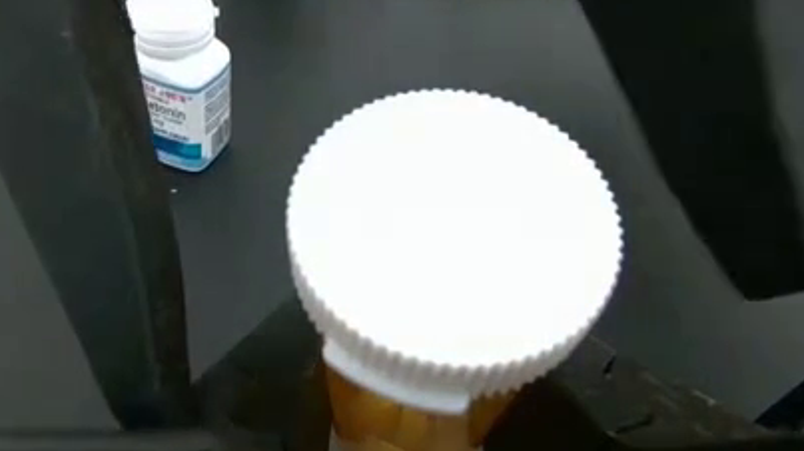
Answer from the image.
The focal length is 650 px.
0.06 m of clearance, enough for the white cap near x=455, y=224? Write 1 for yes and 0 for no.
1
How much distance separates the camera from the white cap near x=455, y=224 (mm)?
Looks like 53 mm.
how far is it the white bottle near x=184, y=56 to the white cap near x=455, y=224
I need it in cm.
25.8 cm or so.
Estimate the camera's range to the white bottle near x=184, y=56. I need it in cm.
Close to 29.2 cm.
